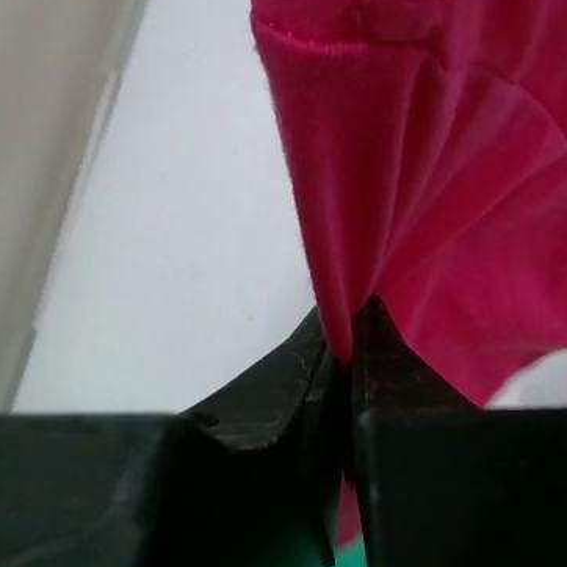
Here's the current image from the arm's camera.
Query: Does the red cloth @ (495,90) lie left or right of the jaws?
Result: right
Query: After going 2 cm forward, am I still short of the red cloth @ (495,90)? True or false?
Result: true
